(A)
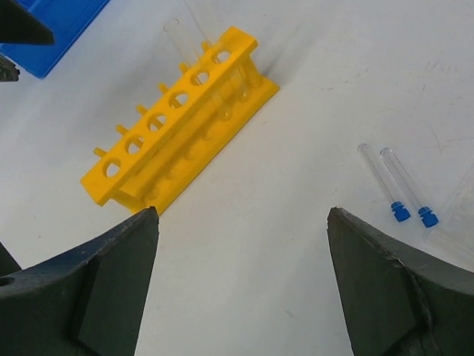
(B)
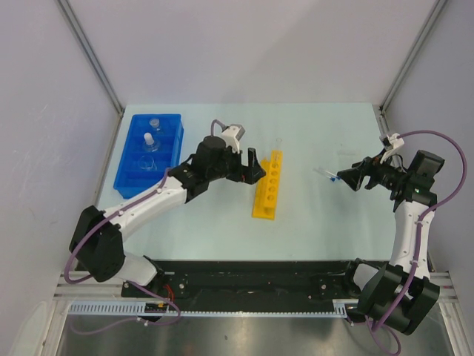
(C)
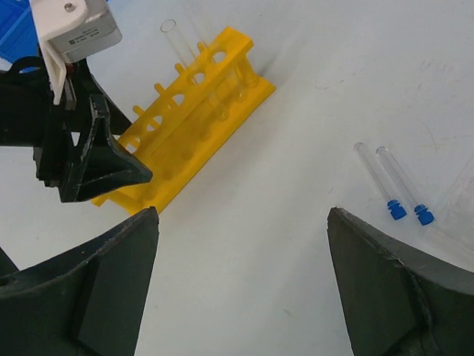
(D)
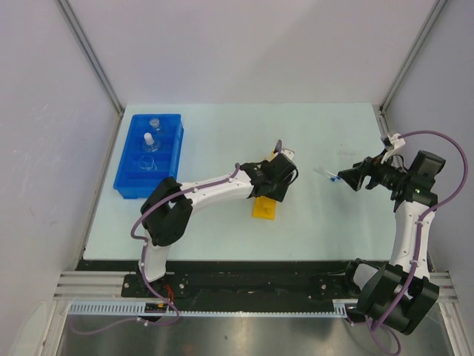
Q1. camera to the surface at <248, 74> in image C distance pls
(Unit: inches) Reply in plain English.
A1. About 16.2 inches from the camera.

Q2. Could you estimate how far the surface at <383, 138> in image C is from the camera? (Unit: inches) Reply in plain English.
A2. Estimated at 14.6 inches.

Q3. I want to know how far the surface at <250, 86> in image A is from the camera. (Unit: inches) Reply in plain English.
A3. I'd estimate 16.8 inches.

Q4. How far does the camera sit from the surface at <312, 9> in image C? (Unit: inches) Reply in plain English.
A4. 18.6 inches, roughly.

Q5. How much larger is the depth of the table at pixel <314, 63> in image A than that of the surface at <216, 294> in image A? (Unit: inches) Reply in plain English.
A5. Roughly 2.7 inches.

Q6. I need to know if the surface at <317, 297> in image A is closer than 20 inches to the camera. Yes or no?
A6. Yes.

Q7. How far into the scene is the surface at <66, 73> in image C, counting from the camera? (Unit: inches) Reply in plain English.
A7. Somewhere near 10.3 inches.

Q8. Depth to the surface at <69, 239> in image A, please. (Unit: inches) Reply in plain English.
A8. I'd say 18.3 inches.

